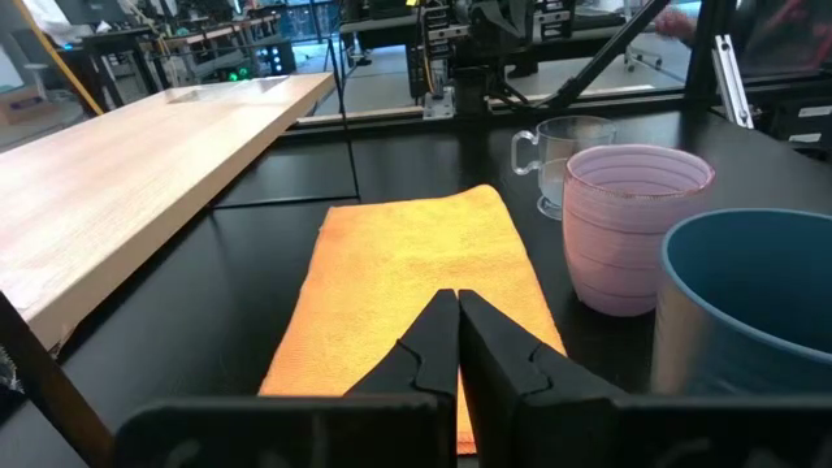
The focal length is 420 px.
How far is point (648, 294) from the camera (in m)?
0.283
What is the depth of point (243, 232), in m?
0.476
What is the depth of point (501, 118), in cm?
70.6
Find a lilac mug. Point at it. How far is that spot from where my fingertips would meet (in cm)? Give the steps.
Where the fingertips would meet: at (458, 312), depth ≈ 11.0 cm
Lilac mug: at (616, 196), depth ≈ 24.3 cm
Ahead = object depth - fingertip depth = 24.3 - 11.0 = 13.3 cm
Right of the fingertips ≈ 10.4 cm
Down from the fingertips ≈ -4.3 cm
Total distance = sqrt(ahead^2 + right^2 + down^2) = sqrt(13.3^2 + 10.4^2 + (-4.3)^2) = 17.4 cm
